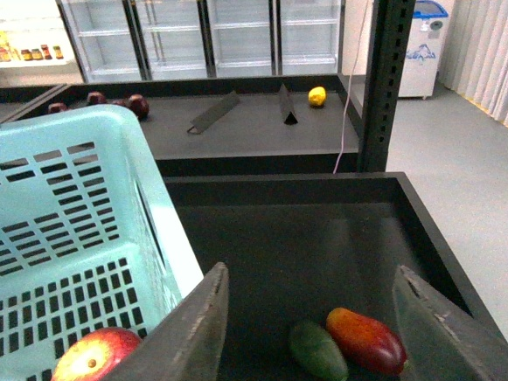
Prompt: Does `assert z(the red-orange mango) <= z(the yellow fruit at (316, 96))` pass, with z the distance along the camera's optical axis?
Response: yes

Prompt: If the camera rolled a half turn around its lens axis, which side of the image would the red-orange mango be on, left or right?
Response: left

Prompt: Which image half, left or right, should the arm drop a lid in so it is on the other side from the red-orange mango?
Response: left

